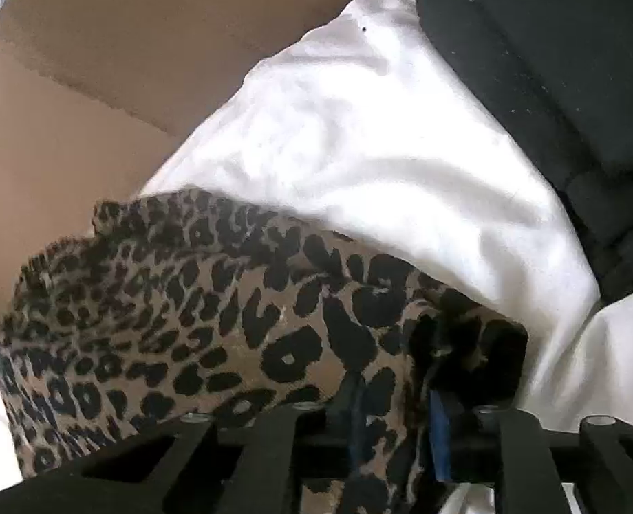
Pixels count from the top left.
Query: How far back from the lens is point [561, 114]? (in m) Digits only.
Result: 0.151
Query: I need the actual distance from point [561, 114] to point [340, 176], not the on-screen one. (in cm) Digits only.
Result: 11.2
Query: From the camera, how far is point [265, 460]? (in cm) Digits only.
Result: 7.7
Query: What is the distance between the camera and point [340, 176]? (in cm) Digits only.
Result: 23.9
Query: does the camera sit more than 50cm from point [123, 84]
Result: No.
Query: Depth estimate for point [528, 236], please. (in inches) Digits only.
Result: 6.0
